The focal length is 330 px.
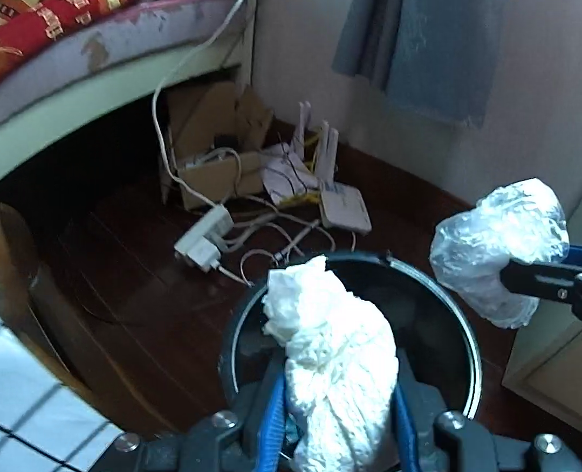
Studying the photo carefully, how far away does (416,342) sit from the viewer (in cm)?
36.3

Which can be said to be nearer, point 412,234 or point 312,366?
point 312,366

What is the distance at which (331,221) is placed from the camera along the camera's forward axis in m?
0.69

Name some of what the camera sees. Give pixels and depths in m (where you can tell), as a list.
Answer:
- crumpled clear plastic bag (500, 247)
- white tissue wad (333, 355): 0.099 m
- round black bin (460, 333): 0.287 m

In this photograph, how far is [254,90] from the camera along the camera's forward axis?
0.97 m

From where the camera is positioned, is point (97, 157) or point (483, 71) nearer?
point (483, 71)

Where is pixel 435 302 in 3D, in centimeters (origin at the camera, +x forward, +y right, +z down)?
(32.0, 15.2, 6.9)

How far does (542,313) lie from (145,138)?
107.4cm

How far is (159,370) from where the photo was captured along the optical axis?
49.7 centimetres

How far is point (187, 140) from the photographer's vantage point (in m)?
0.90

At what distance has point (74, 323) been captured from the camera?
447mm

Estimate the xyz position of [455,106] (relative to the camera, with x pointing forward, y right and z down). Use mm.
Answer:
(463, 258, -220)

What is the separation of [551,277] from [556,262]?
2.3 centimetres

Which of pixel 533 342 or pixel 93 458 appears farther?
pixel 533 342

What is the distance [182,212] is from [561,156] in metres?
0.87

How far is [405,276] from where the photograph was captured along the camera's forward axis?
341 mm

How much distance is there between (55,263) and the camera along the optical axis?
655 millimetres

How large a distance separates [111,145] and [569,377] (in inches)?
44.75
